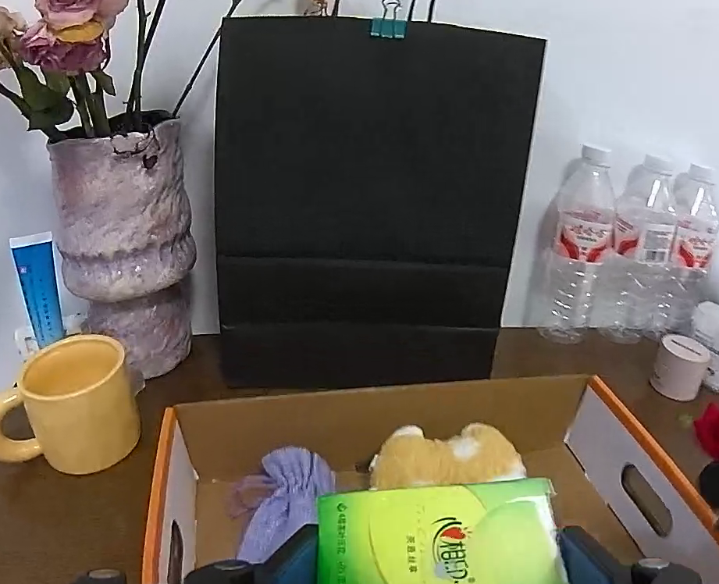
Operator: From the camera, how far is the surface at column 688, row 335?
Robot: Somewhere near 572 mm.
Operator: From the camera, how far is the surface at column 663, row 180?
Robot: Somewhere near 574 mm.
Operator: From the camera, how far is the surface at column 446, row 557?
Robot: Somewhere near 127 mm.
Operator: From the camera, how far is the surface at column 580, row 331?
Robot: Somewhere near 626 mm.
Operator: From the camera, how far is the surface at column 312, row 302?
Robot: Somewhere near 505 mm.
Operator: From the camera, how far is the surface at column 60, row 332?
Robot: Somewhere near 535 mm.
